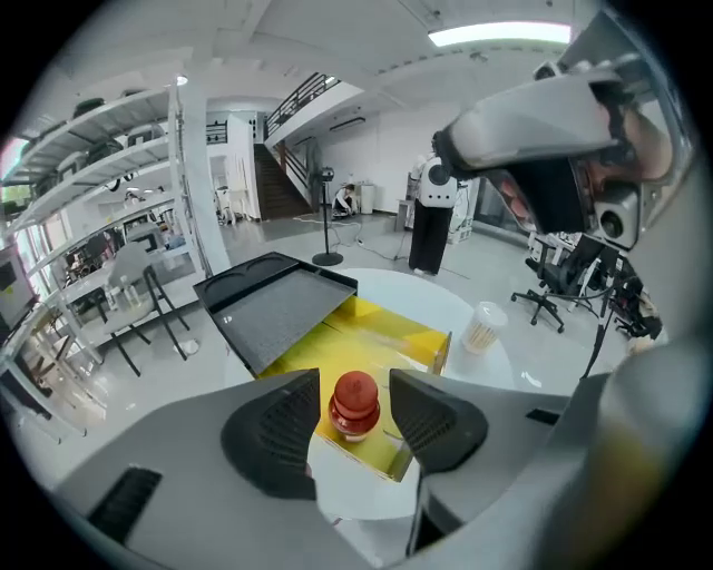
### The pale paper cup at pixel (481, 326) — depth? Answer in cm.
I'd say 21.8 cm.

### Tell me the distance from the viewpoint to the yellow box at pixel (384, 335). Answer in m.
0.278 m from the camera.

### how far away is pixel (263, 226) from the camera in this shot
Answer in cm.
Looks like 285.0 cm.

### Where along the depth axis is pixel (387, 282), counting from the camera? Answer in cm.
It's about 44.3 cm away.

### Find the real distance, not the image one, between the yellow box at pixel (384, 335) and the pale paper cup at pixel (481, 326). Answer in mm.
roughly 157 mm

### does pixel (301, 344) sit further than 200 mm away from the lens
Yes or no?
Yes

